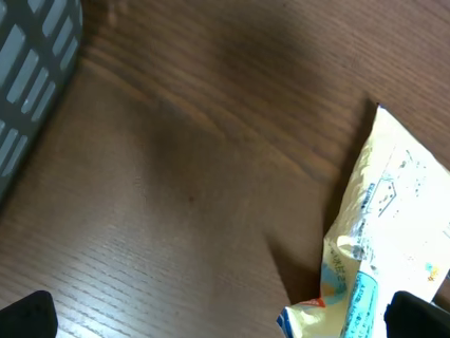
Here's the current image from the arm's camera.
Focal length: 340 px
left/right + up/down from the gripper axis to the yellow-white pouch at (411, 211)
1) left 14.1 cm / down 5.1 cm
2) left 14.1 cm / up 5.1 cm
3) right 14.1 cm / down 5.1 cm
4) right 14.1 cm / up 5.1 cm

3) right 14.1 cm / down 5.1 cm

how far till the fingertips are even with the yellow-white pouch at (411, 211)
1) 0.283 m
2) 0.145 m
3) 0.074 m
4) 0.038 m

2) 0.145 m

